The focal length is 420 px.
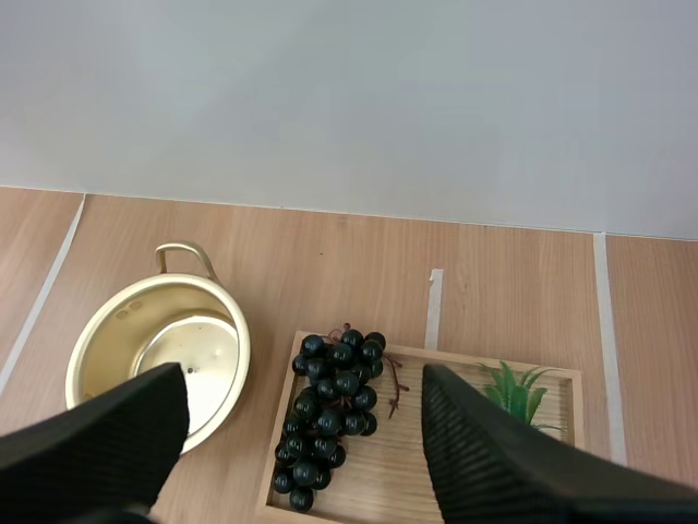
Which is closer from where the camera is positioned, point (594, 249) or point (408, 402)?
point (408, 402)

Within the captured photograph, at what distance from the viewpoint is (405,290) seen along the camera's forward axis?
0.447 metres

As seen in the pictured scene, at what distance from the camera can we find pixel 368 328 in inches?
17.13

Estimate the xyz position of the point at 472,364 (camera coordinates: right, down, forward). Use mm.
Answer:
(111, 89, 385)

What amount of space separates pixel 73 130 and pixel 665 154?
547 millimetres

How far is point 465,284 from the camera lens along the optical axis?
1.448 ft

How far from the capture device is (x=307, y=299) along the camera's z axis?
17.98 inches

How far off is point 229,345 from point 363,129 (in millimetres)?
255

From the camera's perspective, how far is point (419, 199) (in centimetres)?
44.7

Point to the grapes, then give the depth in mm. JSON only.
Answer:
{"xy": [334, 409], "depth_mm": 351}

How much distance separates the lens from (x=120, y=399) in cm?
8.6

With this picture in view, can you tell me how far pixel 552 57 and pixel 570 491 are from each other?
11.34 inches

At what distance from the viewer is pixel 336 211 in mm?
496

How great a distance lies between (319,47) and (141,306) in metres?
0.291

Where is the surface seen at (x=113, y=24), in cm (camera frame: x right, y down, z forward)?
(-17.1, -17.4, 30.1)

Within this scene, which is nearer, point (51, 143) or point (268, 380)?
point (268, 380)

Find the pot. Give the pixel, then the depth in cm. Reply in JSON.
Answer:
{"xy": [158, 354], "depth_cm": 44.5}

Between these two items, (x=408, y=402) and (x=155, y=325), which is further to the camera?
(x=155, y=325)

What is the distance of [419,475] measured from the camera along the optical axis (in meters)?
0.364
